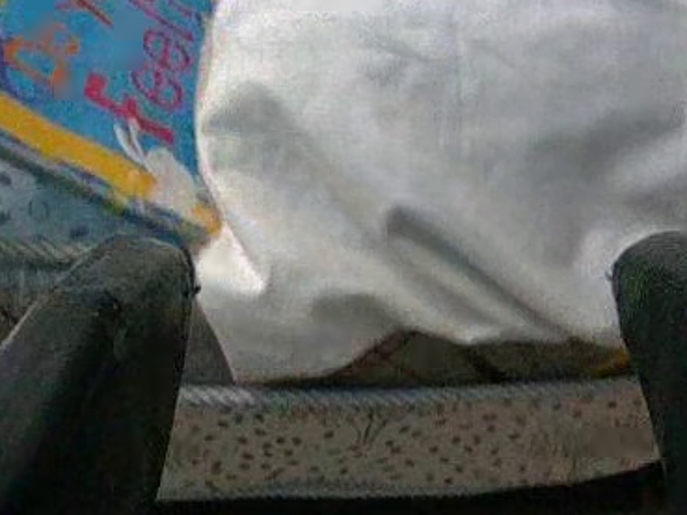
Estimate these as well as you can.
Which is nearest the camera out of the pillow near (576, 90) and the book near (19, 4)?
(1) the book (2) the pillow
(2) the pillow
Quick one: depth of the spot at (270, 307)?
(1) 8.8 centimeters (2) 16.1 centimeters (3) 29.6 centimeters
(3) 29.6 centimeters
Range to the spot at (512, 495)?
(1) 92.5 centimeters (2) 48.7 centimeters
(2) 48.7 centimeters
